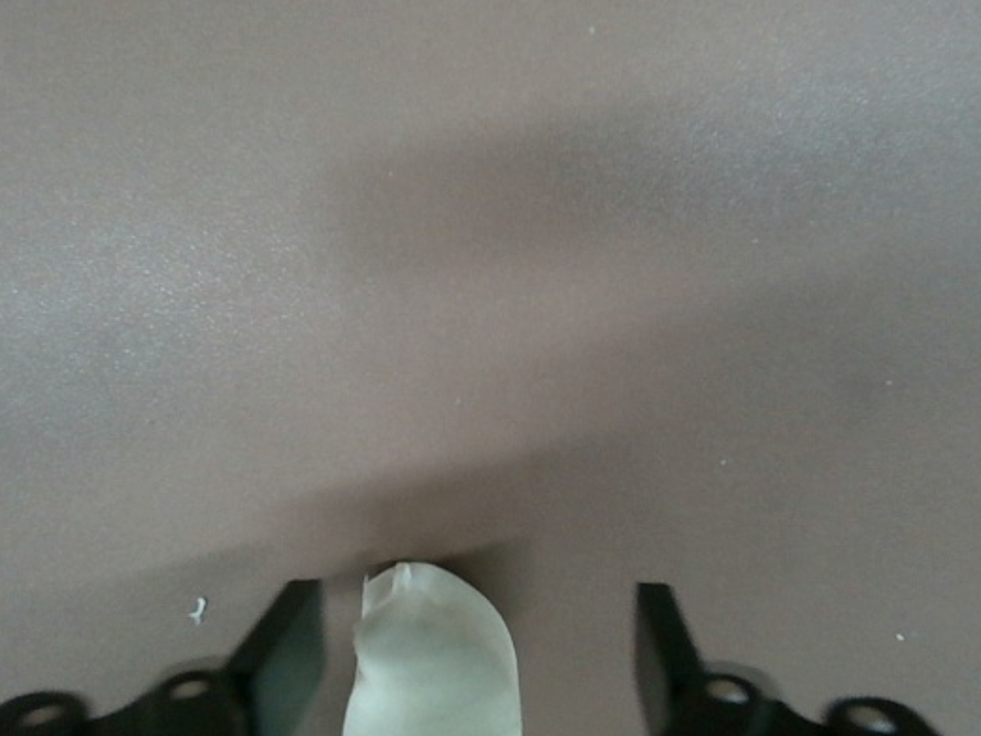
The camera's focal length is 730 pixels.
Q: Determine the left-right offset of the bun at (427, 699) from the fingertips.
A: Left by 1.0 cm.
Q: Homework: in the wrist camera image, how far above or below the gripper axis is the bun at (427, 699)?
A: Down by 0.8 cm.
